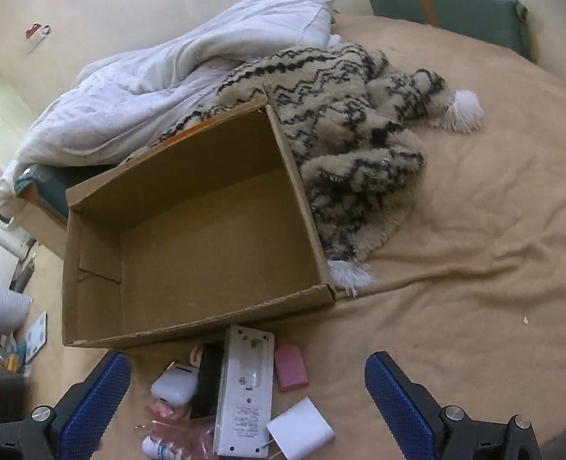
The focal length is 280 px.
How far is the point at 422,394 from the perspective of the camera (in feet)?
0.233

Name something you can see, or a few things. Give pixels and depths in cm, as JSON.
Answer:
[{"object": "white duvet", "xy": [159, 75], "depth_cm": 68.8}, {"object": "black block", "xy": [207, 387], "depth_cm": 21.9}, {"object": "bed", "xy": [480, 240], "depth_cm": 24.2}, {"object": "patterned fuzzy blanket", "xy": [356, 139], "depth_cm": 31.1}]

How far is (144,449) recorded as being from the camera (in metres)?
0.184

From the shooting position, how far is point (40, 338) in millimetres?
1046

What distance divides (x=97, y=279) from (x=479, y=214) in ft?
1.539

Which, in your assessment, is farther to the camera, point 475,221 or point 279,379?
point 475,221

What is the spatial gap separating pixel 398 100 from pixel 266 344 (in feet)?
1.231

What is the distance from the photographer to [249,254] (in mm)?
310

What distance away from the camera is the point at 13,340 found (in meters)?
1.116

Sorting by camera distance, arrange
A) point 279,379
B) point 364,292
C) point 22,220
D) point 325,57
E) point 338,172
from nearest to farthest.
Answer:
point 279,379, point 364,292, point 338,172, point 325,57, point 22,220

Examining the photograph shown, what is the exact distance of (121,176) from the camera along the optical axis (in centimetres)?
27.9

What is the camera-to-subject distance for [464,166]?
312 millimetres

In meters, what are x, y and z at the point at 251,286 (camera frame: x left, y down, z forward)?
(0.033, 0.060, 0.293)

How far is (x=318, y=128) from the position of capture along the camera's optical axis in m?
0.329

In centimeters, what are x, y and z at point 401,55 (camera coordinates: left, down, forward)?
(-34.5, -50.6, 63.9)

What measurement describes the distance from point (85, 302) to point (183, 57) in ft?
2.151

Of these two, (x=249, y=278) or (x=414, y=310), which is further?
(x=249, y=278)

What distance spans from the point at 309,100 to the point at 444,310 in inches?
13.49
